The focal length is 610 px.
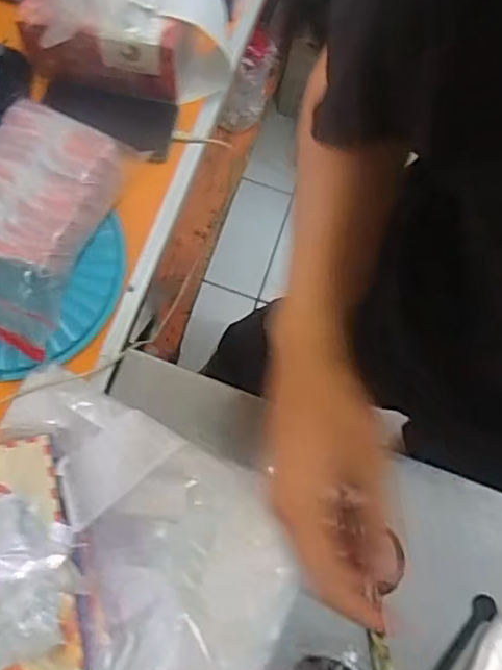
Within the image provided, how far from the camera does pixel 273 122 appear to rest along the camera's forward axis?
1.544 metres

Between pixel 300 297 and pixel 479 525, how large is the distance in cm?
36.3

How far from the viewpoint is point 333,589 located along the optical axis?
0.394 m

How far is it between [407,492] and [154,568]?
0.846 ft

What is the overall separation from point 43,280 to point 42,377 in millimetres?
108

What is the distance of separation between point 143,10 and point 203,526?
511 millimetres

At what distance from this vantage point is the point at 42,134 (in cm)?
58.0

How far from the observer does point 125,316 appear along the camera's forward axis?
2.147 ft

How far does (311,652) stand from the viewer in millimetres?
613

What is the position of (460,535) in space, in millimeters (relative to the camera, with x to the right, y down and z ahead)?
(193, 178, 649)

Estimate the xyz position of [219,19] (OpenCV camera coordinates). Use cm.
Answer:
(-3.8, -35.9, 62.7)

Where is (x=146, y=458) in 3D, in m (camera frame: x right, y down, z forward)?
(-0.099, 0.102, 0.563)

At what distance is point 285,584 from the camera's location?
588mm

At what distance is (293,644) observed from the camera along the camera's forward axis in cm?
60.8

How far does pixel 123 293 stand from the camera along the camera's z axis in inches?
25.62

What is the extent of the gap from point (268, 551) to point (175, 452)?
12.0cm

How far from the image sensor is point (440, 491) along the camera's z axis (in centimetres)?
65.5

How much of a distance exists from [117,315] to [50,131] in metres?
0.207
